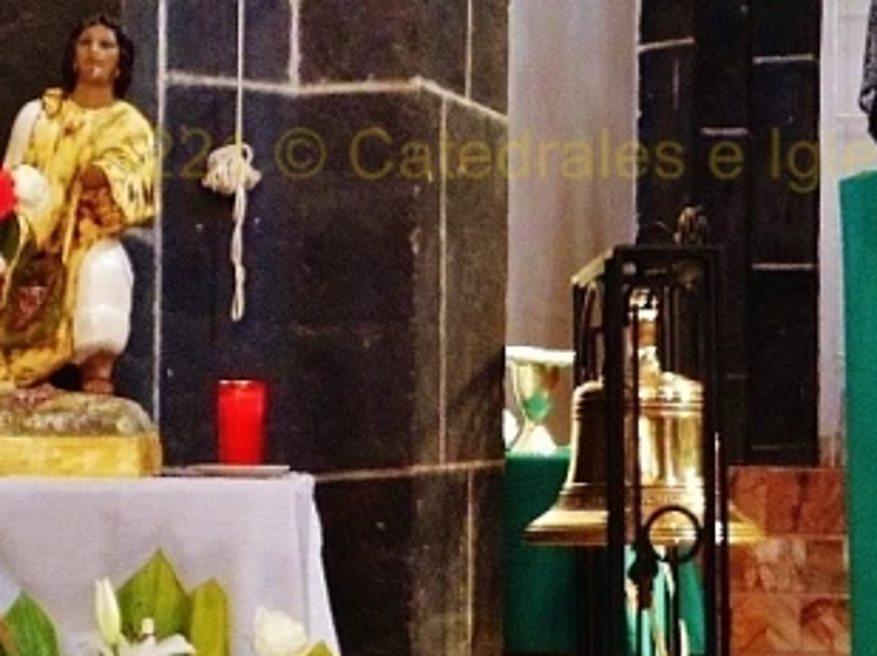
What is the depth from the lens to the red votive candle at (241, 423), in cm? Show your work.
Edge pixels: (241, 379), (241, 468)
Actual span across the line of sight ≈ 14.0 cm
Span in the image = 468 - 379 = 89 px
Focal length ≈ 2600 px
Depth = focal length * actual span / span in the image = 2600 * 14.0 / 89 = 409.0 cm
